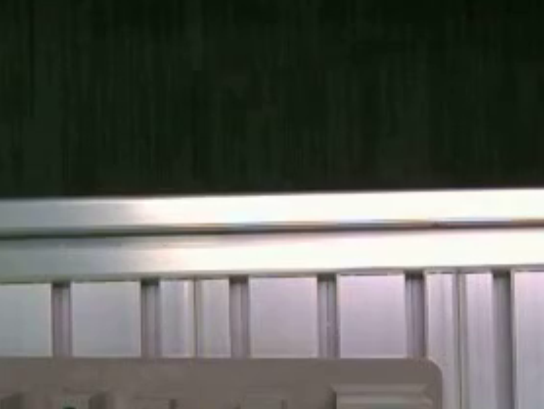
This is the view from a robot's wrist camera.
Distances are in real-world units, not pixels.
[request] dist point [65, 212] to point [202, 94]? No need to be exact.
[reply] ~867 mm
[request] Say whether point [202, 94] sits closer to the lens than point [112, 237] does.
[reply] No.
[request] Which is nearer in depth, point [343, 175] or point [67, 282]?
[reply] The closer one is point [67, 282].
